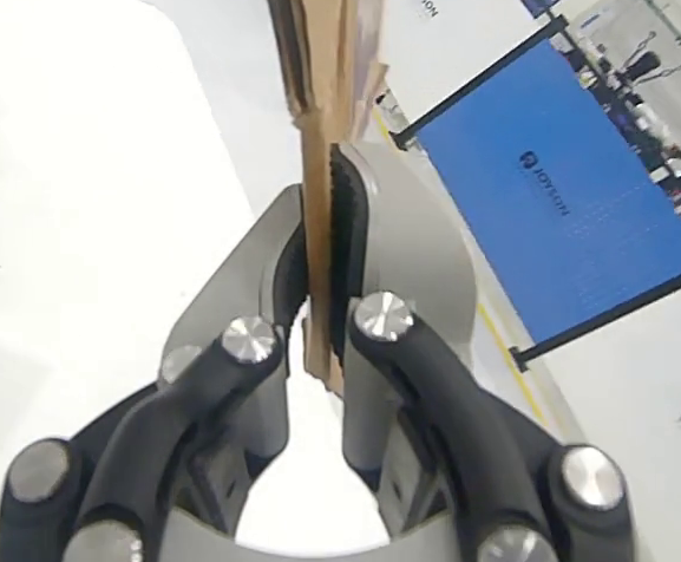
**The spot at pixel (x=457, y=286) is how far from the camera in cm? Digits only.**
10.0

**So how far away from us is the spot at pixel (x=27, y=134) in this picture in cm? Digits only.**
58.5

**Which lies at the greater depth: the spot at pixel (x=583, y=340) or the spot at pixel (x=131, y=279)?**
spot at pixel (x=583, y=340)

